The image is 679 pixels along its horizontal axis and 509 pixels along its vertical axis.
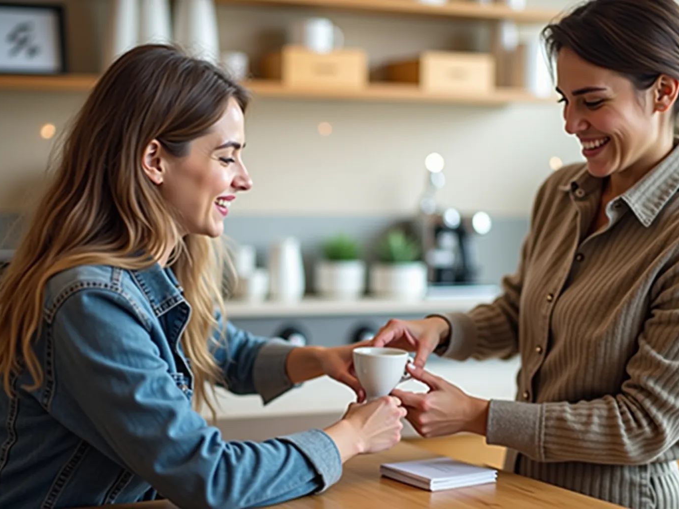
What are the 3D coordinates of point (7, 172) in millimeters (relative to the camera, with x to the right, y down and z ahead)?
(-1107, -274, 3496)

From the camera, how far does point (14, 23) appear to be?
134 inches

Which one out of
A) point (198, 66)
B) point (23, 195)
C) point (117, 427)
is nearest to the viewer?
point (117, 427)

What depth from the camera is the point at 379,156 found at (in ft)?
12.9

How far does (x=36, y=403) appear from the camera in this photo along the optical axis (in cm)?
149

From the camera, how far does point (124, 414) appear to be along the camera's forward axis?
1.38 metres

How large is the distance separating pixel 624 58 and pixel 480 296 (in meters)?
2.09

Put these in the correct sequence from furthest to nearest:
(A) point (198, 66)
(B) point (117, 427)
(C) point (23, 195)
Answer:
(C) point (23, 195) > (A) point (198, 66) > (B) point (117, 427)

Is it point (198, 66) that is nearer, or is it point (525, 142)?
point (198, 66)

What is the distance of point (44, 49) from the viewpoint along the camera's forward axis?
3417 mm

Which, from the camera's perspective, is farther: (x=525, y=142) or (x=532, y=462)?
(x=525, y=142)

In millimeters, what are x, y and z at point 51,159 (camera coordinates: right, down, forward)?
(-492, -163, 1792)

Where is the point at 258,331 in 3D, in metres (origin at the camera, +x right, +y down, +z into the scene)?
(-0.26, 0.25, 3.40)

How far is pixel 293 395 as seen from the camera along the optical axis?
265cm

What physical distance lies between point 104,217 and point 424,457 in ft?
2.25

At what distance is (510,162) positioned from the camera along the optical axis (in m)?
4.09

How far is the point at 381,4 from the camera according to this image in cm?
360

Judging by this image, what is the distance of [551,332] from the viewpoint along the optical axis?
1.87 m

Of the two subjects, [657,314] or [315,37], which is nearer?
[657,314]

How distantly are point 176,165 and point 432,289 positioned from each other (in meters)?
2.27

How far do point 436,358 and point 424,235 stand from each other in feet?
1.82

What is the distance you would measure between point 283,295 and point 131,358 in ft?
7.08

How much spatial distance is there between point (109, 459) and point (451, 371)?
1854mm
